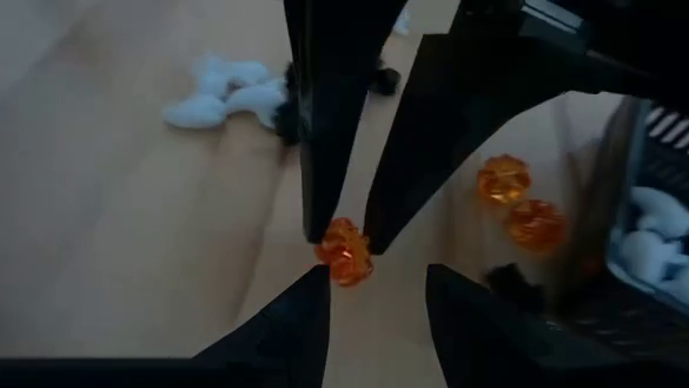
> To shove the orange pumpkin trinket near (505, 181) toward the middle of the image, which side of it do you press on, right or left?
right
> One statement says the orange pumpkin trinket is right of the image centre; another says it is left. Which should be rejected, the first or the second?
the second
